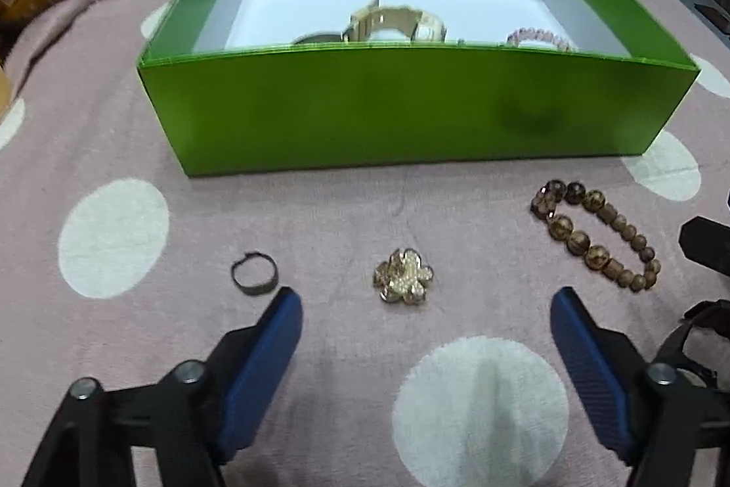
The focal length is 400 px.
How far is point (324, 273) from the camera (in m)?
0.165
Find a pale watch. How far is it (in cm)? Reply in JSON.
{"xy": [395, 25], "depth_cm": 24.9}
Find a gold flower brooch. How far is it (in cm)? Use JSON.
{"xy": [403, 276], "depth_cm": 15.7}
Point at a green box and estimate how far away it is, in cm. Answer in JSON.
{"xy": [418, 111], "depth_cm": 17.5}
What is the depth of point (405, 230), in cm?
18.3
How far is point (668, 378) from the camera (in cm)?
6.5
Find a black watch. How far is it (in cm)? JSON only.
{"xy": [719, 347], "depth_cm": 16.1}
